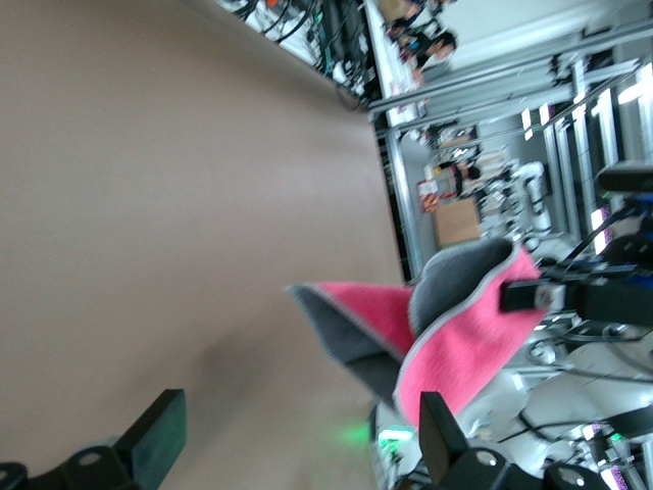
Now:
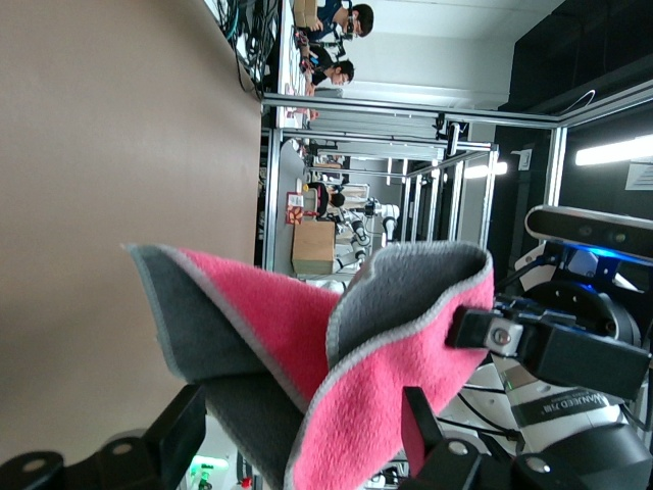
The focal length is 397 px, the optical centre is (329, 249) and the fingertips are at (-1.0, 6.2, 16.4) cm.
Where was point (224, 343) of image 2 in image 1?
[356, 336]
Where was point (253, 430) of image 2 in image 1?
[386, 388]
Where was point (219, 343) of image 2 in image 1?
[353, 336]
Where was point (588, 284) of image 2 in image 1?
out of view
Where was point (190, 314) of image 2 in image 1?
[331, 322]
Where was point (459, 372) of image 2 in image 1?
[518, 329]
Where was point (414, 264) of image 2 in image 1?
[462, 260]
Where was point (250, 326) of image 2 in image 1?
[366, 322]
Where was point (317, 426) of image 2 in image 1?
[412, 379]
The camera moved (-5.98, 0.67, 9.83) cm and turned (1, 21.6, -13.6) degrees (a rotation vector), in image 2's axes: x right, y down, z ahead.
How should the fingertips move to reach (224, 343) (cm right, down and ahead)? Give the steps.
Match in image 1: (356, 336)
Lens distortion: small
Without the rotation = (356, 336) rotated by (-1, -21.6, 13.6) degrees = (179, 334)
Disparity in x = 179 - 224 = -45 px
Pixels from centre = 179 - 329 = -150 px
Depth = (focal length * move right - pixels from centre * move ahead) / disparity = (397 * (-5.98) - (-150) * 9.83) / (-45) = (-2374.06 - (-1474.5)) / (-45) = -899.56 / (-45) = 20.0 cm
Right of the camera = (x - centre x) * depth / focal length = (224 - 329) * 20.0 / 397 = -5.3 cm
Down from the camera = (y - centre y) * depth / focal length = (343 - 249) * 20.0 / 397 = 4.7 cm
Offset = (right, down, depth) - fingertips = (-5.3, 4.7, 20.0) - (-1.0, 6.2, 16.4) = (-4.3, -1.5, 3.6) cm
Between the fingers? no
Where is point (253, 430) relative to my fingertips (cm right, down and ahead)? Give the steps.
Match in image 1: (386, 388)
Lens distortion: small
Without the rotation = (386, 388) rotated by (-1, -21.6, 13.6) degrees = (198, 392)
Disparity in x = 198 - 253 = -55 px
Pixels from centre = 198 - 329 = -131 px
Depth = (focal length * move right - pixels from centre * move ahead) / disparity = (397 * (-5.98) - (-131) * 9.83) / (-55) = (-2374.06 - (-1287.73)) / (-55) = -1086.33 / (-55) = 19.8 cm
Right of the camera = (x - centre x) * depth / focal length = (253 - 329) * 19.8 / 397 = -3.8 cm
Down from the camera = (y - centre y) * depth / focal length = (430 - 249) * 19.8 / 397 = 9.0 cm
Offset = (right, down, depth) - fingertips = (-3.8, 9.0, 19.8) - (-1.0, 6.2, 16.4) = (-2.8, 2.8, 3.4) cm
Between the fingers? no
